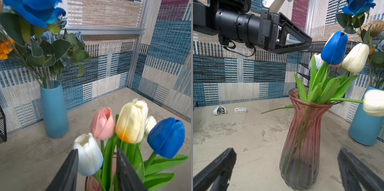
how much to nudge the hand left or right for the white bloom located at (88, 155)
Measure in centimeters. Number only. Count left as positive. -> 0.7
Project the fingertip-to-white bloom located at (88, 155) vector onto the approach axis: how long is it in centimeters? Number only. -> 1.6
